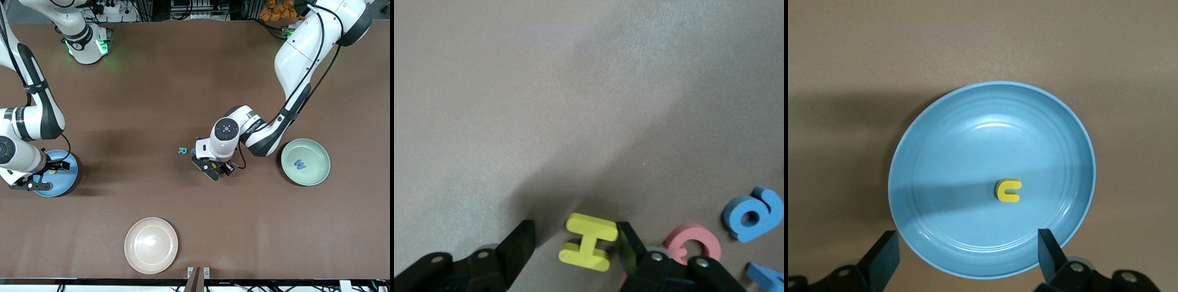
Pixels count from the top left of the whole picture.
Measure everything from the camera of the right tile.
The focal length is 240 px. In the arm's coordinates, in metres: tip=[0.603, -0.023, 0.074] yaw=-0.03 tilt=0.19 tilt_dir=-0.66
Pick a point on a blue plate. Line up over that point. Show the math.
Blue plate: at (941, 153)
Going straight down, the gripper lands at: (961, 191)
Gap right in the picture ≈ -0.017 m
Gap up in the picture ≈ 0.041 m
Picture right, in the arm's axes = (cos(yaw), sin(yaw)) = (cos(-0.03), sin(-0.03)) = (1.000, -0.030)
Picture up, in the arm's axes = (-sin(yaw), cos(yaw)) = (0.030, 1.000)
Move = gap right · picture right + gap up · picture up = -0.017 · (1.000, -0.030) + 0.041 · (0.030, 1.000) = (-0.016, 0.042) m
Target = tip + move = (0.603, -0.023) + (-0.016, 0.042) = (0.587, 0.019) m
Length of the move = √((-0.016)² + 0.042²) = 0.045 m
Already lined up (within 0.02 m)? 0.045 ≥ 0.02, so no
